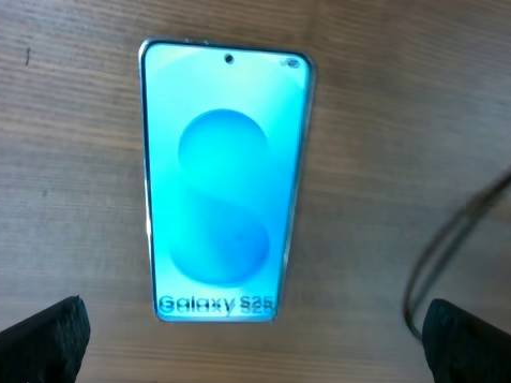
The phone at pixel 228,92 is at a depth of 14.5 centimeters.
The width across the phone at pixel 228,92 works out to 7.2 centimeters.
